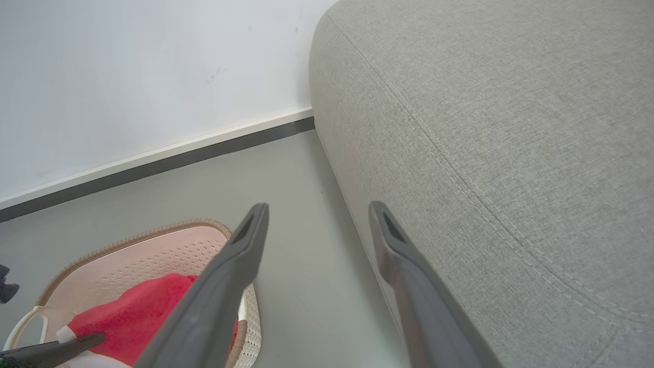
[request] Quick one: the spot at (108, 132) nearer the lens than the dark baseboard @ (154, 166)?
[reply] yes
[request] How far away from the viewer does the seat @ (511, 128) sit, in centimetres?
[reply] 17.4 cm, roughly.
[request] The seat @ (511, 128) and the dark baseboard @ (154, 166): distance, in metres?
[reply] approx 0.767 m
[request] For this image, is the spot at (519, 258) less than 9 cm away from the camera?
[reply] no
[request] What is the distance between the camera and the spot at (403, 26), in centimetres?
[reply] I'd estimate 27.3 cm.
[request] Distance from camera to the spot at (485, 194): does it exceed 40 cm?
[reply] no
